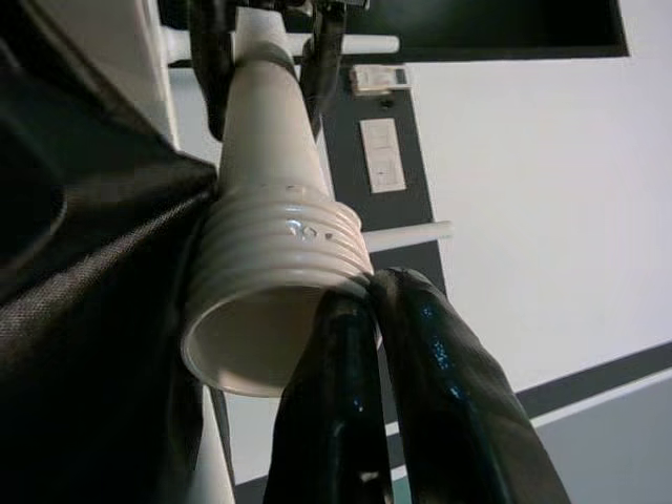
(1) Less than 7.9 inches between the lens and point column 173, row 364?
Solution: Yes
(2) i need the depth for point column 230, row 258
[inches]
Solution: 3.4 inches
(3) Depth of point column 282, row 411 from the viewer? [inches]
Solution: 2.7 inches
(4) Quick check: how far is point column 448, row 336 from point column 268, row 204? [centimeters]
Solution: 4.9 centimeters
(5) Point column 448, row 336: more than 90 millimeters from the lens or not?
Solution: No
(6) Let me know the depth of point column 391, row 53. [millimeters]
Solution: 870 millimeters
